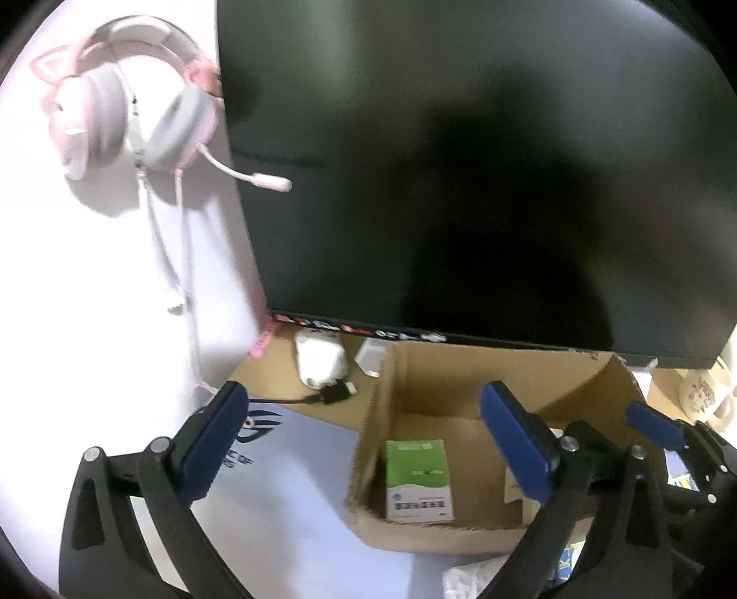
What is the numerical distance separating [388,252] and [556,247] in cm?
13.0

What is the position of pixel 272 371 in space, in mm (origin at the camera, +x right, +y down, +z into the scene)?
(-123, 92, 362)

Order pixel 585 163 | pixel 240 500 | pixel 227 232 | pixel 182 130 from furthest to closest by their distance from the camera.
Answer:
pixel 227 232, pixel 240 500, pixel 182 130, pixel 585 163

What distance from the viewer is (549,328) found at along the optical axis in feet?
0.689

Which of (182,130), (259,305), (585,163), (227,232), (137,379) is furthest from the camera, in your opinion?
(259,305)

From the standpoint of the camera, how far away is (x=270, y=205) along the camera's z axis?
0.221 m

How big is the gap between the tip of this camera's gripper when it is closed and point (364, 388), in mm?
212

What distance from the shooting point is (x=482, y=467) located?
0.223 meters

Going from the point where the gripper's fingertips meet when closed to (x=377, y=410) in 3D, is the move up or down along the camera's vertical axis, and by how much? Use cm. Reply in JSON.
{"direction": "down", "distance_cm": 4.5}

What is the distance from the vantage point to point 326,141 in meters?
0.176

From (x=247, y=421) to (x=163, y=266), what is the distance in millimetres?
195

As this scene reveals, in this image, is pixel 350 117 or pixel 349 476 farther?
pixel 349 476

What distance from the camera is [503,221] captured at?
0.571 feet

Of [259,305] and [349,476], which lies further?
[259,305]

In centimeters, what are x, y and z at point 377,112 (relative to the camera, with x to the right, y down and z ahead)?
(0.8, -12.3, 15.5)

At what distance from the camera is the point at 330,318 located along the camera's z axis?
27.7 centimetres

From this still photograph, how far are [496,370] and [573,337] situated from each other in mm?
81

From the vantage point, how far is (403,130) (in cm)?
15.8

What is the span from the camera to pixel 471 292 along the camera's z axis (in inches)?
8.49

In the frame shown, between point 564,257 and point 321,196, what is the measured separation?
0.622 feet

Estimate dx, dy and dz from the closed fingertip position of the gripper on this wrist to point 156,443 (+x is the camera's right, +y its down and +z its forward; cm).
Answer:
(-6.2, 0.7, -7.1)

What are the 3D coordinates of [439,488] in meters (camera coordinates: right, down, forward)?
(0.054, 0.134, 0.169)

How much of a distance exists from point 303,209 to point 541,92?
0.195m

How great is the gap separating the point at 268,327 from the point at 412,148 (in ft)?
1.146

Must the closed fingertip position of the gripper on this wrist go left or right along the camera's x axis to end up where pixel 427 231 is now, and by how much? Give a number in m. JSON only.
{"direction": "right", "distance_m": 0.046}

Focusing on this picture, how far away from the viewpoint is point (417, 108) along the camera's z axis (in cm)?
14.7

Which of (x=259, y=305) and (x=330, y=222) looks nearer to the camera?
(x=330, y=222)
